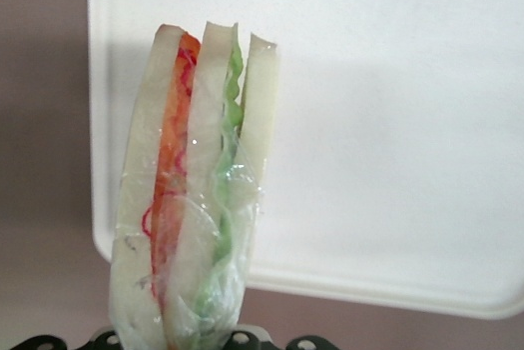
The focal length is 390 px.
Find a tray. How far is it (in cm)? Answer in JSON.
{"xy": [394, 89], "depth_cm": 26.9}
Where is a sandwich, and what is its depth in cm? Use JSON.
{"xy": [195, 209], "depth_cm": 11.6}
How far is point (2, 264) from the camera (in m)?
0.365
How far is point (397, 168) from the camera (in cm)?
29.5
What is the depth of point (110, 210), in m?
0.326
